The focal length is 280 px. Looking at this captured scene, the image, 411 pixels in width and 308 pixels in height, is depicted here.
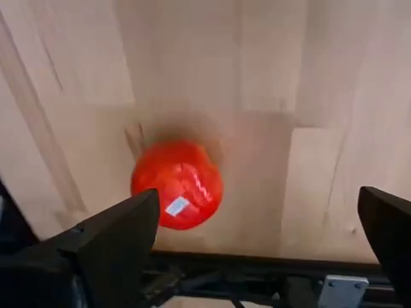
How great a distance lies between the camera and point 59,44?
24.0 cm

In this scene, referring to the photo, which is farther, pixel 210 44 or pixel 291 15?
pixel 210 44

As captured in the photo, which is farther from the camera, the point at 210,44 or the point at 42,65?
the point at 42,65

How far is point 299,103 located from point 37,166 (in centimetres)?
28.5

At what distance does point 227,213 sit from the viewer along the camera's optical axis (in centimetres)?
31.3

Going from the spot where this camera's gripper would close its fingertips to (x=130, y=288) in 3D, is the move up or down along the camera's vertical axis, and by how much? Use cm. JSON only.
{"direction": "down", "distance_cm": 2.2}

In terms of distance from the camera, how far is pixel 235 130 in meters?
0.254

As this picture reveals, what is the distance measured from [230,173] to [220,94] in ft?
0.275

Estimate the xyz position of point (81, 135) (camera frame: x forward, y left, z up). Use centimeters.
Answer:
(28.8, 12.2, 1.8)

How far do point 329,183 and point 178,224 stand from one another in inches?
6.01

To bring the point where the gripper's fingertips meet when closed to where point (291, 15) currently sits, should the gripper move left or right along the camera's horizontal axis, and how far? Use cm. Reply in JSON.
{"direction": "right", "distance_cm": 4.1}

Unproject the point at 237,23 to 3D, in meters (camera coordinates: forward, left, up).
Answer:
(0.205, -0.024, 0.098)

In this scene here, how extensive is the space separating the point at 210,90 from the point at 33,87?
16.3 cm

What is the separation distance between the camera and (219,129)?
0.257 metres

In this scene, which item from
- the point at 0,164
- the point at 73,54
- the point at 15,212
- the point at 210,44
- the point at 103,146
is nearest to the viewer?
the point at 210,44

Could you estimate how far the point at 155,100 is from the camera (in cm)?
25.2

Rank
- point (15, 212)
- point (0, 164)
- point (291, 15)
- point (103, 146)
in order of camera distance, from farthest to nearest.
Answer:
point (15, 212) > point (0, 164) > point (103, 146) > point (291, 15)

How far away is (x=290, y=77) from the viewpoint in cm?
21.9

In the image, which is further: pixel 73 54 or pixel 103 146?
pixel 103 146

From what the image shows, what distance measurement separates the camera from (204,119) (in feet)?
0.831

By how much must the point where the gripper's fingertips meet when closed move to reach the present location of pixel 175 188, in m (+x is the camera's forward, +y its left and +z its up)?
(0.118, 0.045, -0.009)

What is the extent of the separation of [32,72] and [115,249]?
0.796 ft

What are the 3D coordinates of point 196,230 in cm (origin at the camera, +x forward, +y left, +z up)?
(33.7, 1.0, -9.2)

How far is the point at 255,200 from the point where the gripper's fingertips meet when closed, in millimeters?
193

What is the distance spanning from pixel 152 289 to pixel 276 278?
5.83 inches

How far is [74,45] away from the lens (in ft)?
0.781

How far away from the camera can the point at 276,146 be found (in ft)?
0.836
